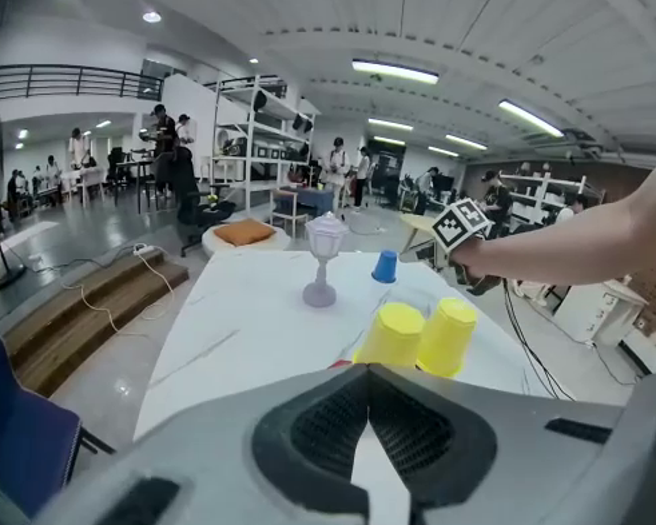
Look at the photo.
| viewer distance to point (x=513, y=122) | 9 feet. |
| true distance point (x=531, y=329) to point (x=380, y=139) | 18 feet. |
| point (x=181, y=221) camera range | 7 feet. |
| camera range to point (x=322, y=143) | 19 feet. |
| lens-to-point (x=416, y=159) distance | 16 feet. |
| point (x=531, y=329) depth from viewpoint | 5 feet. |
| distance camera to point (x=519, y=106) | 5 feet. |
